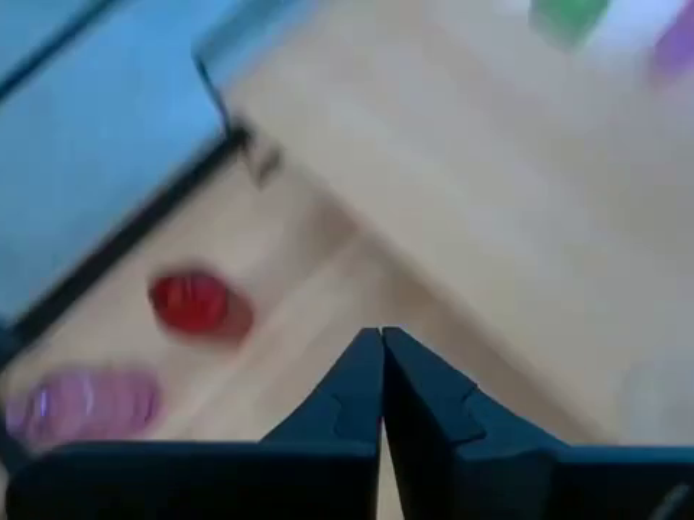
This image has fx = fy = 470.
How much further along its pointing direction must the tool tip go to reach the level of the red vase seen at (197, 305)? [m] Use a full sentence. Depth-wise, along the approach, the red vase seen at (197, 305) lies in front of the fingers by 0.207 m.
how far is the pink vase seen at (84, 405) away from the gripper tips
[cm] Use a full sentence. From the end effector fingertips to the pink vase seen at (84, 405) it is 29.5 cm.
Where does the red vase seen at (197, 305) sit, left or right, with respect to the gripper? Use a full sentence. In the photo, the red vase seen at (197, 305) is found to the left of the gripper.
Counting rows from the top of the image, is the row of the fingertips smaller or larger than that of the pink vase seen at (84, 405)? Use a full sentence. The row number is smaller for the fingertips.
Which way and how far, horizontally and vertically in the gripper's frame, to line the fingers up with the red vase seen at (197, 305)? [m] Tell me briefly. Go 0.108 m left and 0.086 m down.
